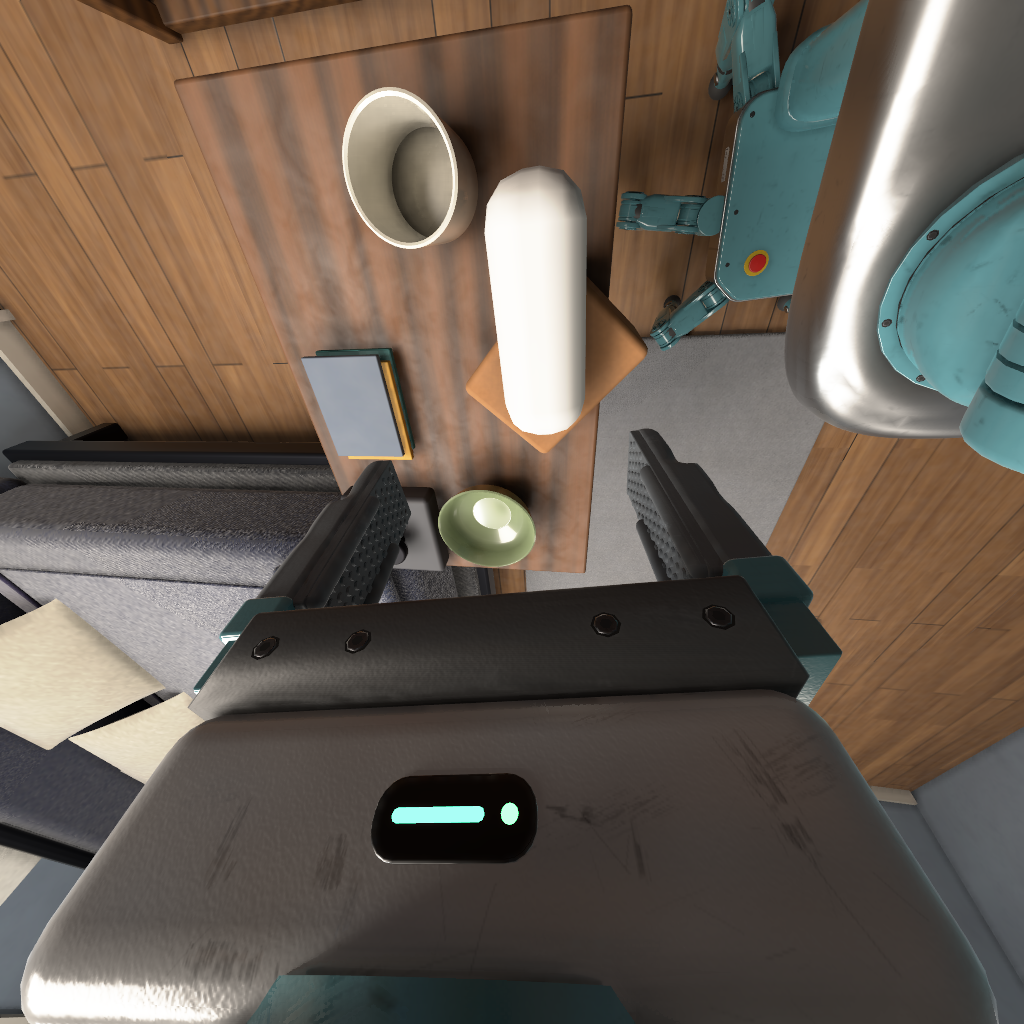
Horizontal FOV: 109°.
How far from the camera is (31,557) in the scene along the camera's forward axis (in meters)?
1.156

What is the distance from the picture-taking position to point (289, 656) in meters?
0.064

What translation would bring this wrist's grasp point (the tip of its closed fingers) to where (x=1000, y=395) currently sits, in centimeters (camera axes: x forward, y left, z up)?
(2.9, -24.4, 4.3)

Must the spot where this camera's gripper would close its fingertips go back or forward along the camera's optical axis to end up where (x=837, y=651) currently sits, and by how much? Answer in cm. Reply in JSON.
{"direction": "back", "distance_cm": 9.1}

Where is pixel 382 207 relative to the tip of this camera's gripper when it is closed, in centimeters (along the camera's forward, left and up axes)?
(17.1, 11.5, 25.6)

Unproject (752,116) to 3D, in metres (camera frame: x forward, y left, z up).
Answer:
(0.672, -0.444, 0.730)

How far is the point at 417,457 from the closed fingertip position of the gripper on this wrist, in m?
0.404

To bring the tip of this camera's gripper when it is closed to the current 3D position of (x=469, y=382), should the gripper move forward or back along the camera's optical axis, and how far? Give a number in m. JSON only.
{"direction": "forward", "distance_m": 0.200}

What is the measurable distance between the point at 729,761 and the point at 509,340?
0.279 meters

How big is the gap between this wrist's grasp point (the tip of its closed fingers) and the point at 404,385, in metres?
0.371

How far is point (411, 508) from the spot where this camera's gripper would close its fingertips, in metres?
0.410

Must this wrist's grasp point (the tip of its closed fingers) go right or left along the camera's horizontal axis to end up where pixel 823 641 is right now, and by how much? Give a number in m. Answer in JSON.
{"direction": "right", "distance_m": 0.054}

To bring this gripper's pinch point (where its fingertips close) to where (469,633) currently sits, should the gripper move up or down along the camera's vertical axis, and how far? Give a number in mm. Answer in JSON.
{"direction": "down", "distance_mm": 36}

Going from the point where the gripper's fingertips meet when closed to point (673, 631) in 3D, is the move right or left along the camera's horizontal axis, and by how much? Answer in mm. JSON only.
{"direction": "right", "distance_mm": 26}

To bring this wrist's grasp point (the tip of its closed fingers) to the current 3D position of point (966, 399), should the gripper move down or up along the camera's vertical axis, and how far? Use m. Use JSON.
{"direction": "up", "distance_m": 0.058}

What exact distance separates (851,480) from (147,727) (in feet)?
9.938

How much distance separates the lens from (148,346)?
55.23 inches

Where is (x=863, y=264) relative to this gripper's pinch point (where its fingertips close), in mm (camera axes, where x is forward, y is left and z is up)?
(124, -267, 172)

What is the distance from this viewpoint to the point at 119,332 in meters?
1.385

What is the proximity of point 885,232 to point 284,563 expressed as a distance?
429 millimetres
